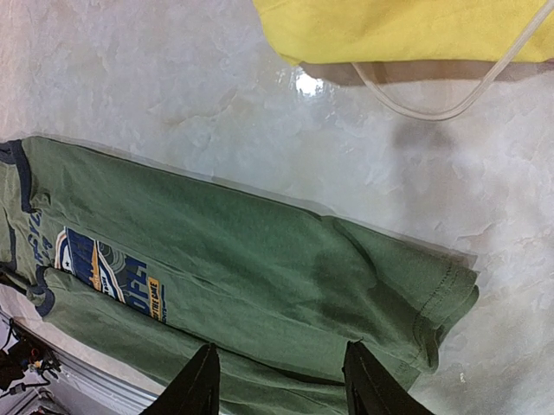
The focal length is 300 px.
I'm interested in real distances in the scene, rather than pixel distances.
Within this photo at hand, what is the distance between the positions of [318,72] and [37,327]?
64.8cm

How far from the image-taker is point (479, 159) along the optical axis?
0.505ft

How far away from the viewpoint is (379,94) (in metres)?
0.16

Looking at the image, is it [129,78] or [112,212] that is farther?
[112,212]

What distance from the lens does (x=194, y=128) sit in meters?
0.20

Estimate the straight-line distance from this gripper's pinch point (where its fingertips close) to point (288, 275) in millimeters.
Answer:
109

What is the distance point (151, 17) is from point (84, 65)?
8.7 cm

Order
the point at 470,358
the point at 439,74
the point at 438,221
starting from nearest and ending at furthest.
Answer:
the point at 439,74 → the point at 438,221 → the point at 470,358

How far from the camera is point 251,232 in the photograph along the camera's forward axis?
0.20 metres

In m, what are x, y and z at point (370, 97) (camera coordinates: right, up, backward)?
(0.055, 0.065, -0.163)

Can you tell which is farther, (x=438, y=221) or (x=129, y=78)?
(x=129, y=78)

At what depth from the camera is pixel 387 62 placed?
153mm

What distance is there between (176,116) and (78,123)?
121 mm

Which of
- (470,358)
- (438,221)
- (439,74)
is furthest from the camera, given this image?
(470,358)

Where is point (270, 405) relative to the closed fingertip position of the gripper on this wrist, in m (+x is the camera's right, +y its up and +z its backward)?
(-0.009, -0.148, -0.158)

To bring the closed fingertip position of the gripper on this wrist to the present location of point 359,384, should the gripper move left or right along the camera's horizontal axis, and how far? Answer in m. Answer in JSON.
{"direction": "right", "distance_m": 0.023}

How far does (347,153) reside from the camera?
177mm

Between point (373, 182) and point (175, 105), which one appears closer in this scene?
point (373, 182)

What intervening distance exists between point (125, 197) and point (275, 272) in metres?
0.14

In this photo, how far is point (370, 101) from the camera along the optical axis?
16.4 centimetres

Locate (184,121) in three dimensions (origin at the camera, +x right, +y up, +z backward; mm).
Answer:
(-67, 61, -200)

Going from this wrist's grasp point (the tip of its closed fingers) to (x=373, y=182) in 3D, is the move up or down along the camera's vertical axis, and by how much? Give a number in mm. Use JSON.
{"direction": "up", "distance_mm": 67}

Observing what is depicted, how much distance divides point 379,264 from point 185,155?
0.16m

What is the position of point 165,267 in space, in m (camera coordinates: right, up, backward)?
(-0.096, -0.052, -0.237)

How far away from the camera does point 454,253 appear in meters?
0.17

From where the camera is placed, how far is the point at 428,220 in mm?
174

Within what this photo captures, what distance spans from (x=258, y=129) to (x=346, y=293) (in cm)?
12.5
